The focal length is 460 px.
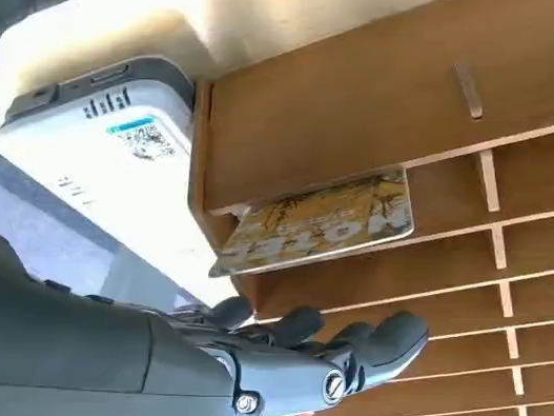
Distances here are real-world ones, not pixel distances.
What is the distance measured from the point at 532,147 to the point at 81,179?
19.0cm

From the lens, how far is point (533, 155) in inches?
6.17

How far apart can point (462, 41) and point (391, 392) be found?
0.165 m

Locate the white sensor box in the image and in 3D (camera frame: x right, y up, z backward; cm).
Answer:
(105,152), at (-7.5, 2.4, -19.9)

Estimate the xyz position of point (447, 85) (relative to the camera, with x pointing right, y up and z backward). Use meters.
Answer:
(0.057, 0.041, -0.152)

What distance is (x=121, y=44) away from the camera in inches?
7.40

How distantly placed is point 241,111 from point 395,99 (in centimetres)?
6.3

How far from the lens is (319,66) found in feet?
0.596

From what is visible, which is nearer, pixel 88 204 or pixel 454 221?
pixel 454 221

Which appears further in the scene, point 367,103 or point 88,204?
point 88,204

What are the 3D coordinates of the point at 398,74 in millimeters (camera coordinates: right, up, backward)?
(44, 48, -163)

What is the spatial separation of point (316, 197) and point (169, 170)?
3.43 inches

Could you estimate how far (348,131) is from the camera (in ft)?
0.522

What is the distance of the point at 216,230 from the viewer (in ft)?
0.565

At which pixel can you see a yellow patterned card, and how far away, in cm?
(317, 222), 13.7 cm

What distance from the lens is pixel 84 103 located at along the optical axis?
0.599ft

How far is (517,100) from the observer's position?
138 millimetres

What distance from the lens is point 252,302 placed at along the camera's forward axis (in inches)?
7.57
